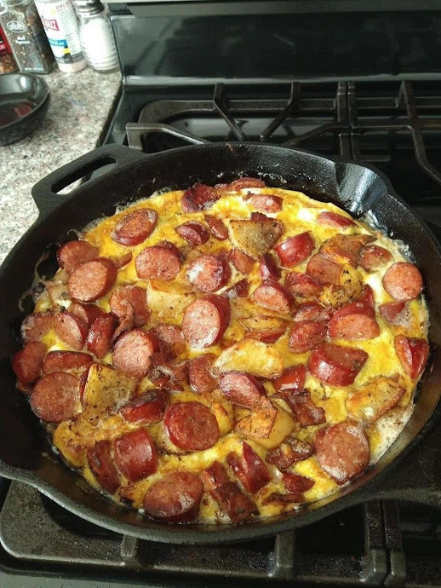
the potato slice @ (250,359) measured length: 4 centimeters
width of the sliced sausage @ (342,451): 3 centimeters
the food in skillet - width: 26 centimeters
distance camera to the sliced sausage @ (342,451): 49 centimeters
the skillet handle @ (78,172) distance from lens: 58 centimeters
range to the potato slice @ (250,359): 52 centimeters
